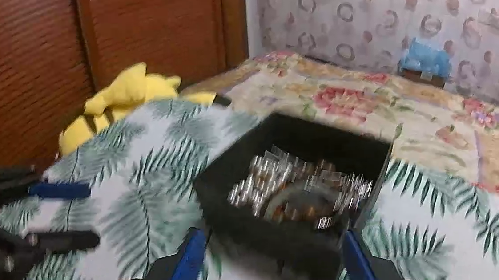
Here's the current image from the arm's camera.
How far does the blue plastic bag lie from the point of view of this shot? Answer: 1609 millimetres
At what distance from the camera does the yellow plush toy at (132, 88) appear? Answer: 659 millimetres
